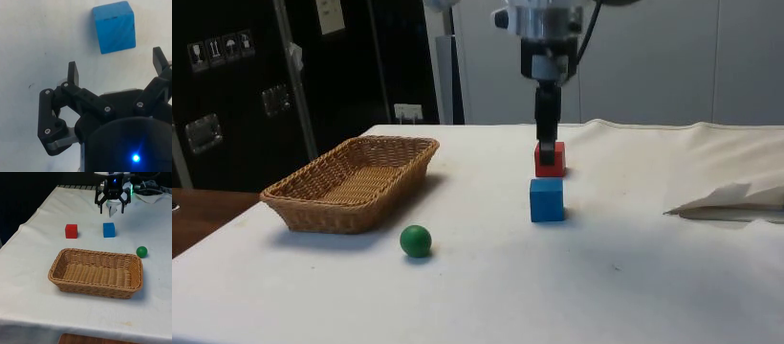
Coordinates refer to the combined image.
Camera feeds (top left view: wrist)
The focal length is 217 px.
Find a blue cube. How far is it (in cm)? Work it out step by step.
Pixel: (114, 27)
Opposite edges: (96, 31), (134, 23)
Size in the image = √((134 - 96)² + (31 - 23)²) = 39 px
Real size ≈ 4.9 cm
Distance = focal length × real size / size in the image = 217 × 4.9 / 39 = 27.3 cm
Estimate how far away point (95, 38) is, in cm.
34.1
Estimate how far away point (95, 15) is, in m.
0.288
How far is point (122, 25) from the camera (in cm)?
27.8
